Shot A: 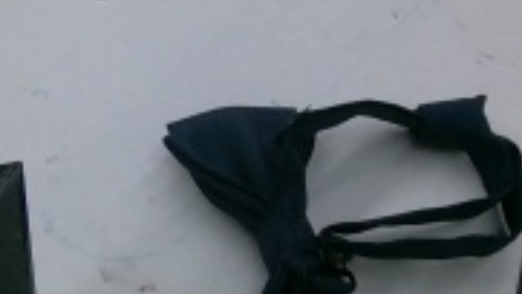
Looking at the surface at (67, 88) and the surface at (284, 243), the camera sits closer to the surface at (284, 243).
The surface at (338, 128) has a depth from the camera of 0.228 m.
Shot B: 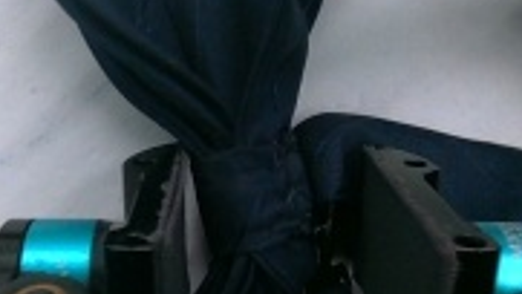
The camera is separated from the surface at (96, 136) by 0.109 m.
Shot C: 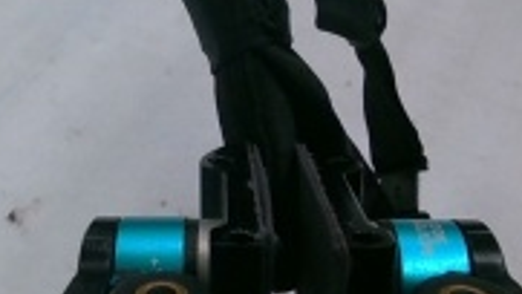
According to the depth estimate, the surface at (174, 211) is 0.215 m from the camera.
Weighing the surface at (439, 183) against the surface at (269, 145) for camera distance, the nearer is the surface at (269, 145).
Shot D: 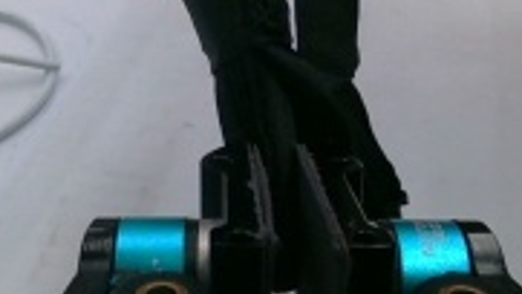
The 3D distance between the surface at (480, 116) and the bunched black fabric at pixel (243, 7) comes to 0.283 m.
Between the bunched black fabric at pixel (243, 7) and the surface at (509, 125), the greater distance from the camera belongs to the surface at (509, 125).
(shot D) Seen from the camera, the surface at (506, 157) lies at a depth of 0.324 m.
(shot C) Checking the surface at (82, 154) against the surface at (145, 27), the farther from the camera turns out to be the surface at (145, 27).
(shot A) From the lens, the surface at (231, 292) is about 0.195 m away.
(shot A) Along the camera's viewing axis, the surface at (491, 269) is 0.196 m out.
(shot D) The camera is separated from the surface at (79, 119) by 0.321 m.
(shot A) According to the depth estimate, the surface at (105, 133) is 0.232 m from the camera.
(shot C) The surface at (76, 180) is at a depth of 0.219 m.
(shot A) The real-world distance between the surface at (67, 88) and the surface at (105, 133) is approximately 0.030 m.
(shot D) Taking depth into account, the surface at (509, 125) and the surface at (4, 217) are 0.259 m apart.
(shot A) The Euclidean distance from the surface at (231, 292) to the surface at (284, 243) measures 0.026 m.
